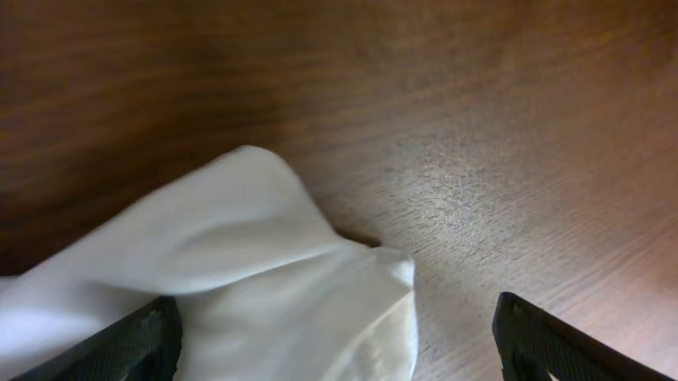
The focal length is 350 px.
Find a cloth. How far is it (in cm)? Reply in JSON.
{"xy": [295, 297], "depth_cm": 12.5}
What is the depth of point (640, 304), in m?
0.295
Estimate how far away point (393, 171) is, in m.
0.147
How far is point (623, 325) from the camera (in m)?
0.289
